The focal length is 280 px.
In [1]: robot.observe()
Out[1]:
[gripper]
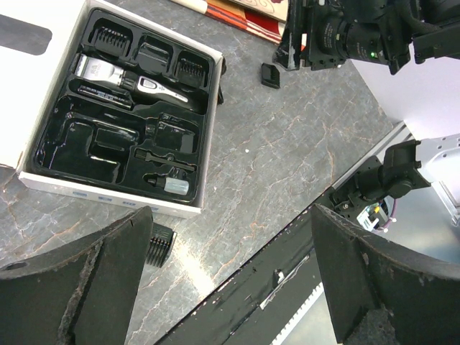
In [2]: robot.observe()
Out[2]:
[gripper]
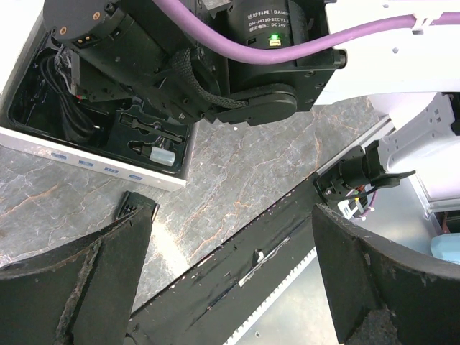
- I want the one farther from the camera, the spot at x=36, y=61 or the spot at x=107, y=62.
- the spot at x=36, y=61
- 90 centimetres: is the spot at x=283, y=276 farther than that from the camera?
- nope
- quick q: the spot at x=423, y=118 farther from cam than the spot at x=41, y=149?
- yep
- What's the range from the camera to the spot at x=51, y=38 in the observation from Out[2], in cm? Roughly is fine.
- 32 centimetres
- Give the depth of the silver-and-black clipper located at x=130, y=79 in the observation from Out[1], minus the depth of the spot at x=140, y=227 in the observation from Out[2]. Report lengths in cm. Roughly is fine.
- 26 centimetres
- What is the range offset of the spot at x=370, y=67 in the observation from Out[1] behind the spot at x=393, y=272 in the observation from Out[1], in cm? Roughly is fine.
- 67 centimetres
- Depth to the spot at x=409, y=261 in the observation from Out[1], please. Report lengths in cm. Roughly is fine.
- 7 centimetres
